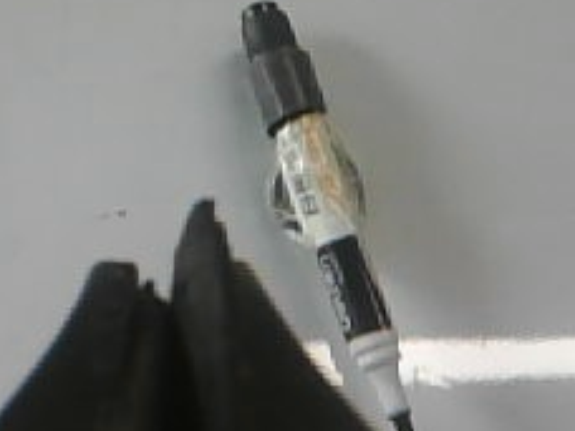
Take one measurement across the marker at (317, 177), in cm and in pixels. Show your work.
Physical size ≈ 11.9 cm
Edges: (273, 4), (371, 385)
Size in the image = √((371 − 273)² + (385 − 4)²) = 393 px
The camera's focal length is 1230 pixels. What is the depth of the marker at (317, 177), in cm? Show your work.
Depth = focal length × physical size / size in the image = 1230 × 11.9 / 393 = 37.2 cm
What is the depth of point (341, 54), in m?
0.409
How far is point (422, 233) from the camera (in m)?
0.390
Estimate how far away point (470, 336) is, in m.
0.380
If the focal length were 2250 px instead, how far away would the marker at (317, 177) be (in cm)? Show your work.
Depth = focal length × physical size / size in the image = 2250 × 11.9 / 393 = 68.1 cm
